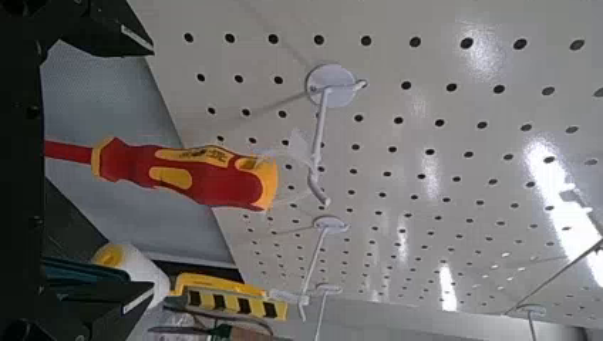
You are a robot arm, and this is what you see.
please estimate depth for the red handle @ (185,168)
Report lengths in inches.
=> I'd estimate 6.2 inches.
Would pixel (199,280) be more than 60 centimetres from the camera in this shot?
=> Nope.
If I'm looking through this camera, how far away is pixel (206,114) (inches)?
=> It's roughly 9.8 inches from the lens.
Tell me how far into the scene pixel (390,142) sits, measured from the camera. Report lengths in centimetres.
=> The depth is 24.3 centimetres.
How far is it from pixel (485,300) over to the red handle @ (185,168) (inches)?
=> roughly 17.7 inches
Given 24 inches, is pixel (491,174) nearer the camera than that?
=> Yep.
